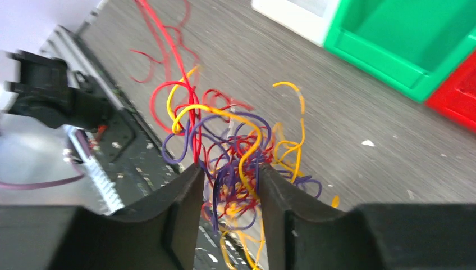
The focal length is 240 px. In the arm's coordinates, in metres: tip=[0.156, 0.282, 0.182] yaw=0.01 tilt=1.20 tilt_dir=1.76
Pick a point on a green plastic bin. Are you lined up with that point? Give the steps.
Green plastic bin: pixel (405, 39)
Spot straight below the gripper: (287, 188)
Error right in the picture: about 0.149 m
Error up in the picture: about 0.161 m
Picture right, in the arm's axes = (cos(yaw), sin(yaw)) = (cos(0.01), sin(0.01)) = (1.000, 0.010)
Picture up, in the arm's axes = (-sin(yaw), cos(yaw)) = (-0.010, 1.000)
Move = error right * picture right + error up * picture up = 0.149 * (1.000, 0.010) + 0.161 * (-0.010, 1.000) = (0.147, 0.162) m
Goal = tip + move = (0.156, 0.282) + (0.147, 0.162) = (0.303, 0.444) m
Distance to move = sqrt(0.147^2 + 0.162^2) = 0.219 m
Lined up (within 0.02 m)? 0.219 >= 0.02, so no
